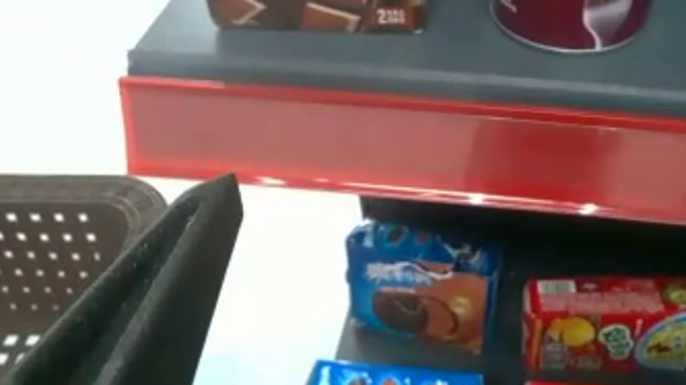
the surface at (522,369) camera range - 58.0 centimetres
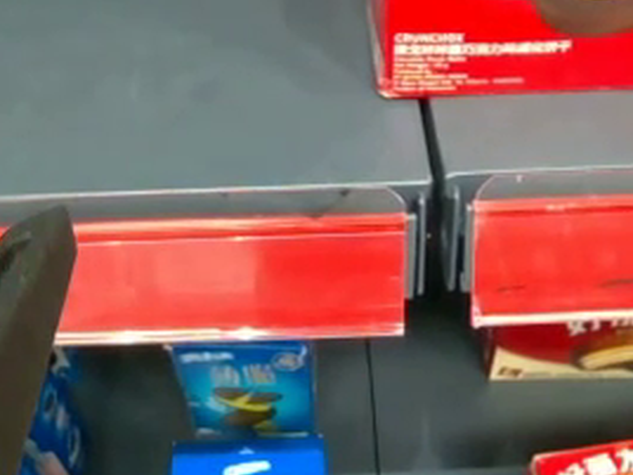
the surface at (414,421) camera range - 57.7 centimetres
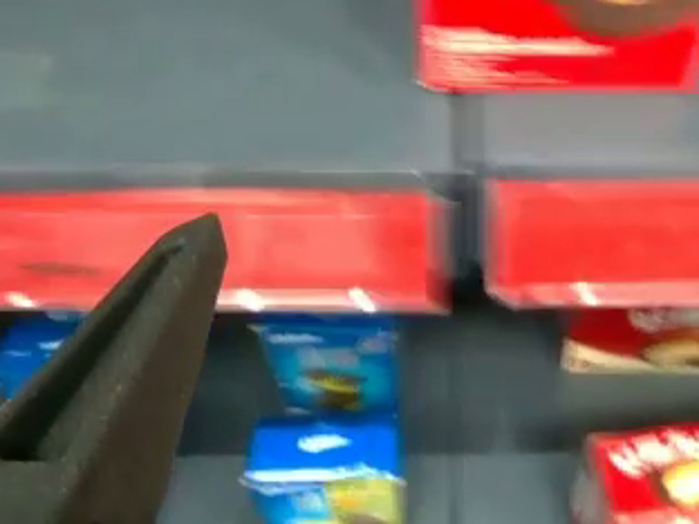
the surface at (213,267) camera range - 11.9 centimetres
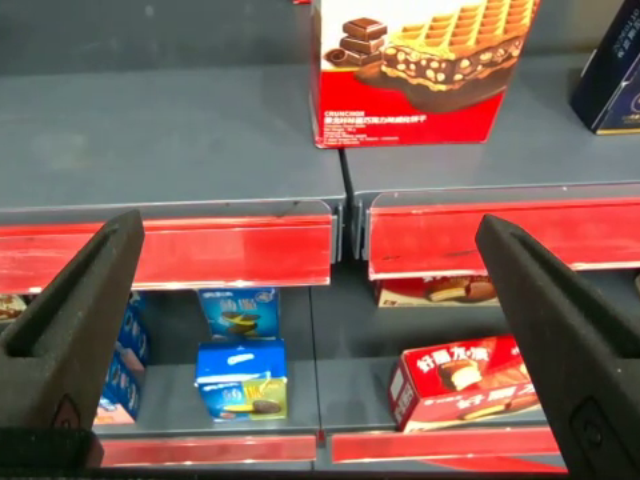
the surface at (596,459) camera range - 8.1 centimetres
